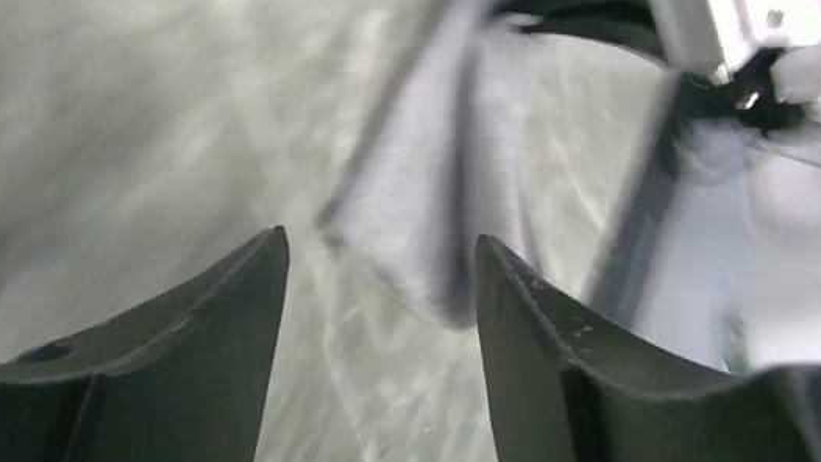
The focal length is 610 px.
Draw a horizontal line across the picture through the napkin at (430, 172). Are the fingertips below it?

yes

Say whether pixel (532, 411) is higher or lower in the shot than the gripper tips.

lower

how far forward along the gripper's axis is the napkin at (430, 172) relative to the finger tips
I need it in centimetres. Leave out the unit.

12.5

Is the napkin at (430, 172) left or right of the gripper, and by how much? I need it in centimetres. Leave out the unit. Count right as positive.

1.8

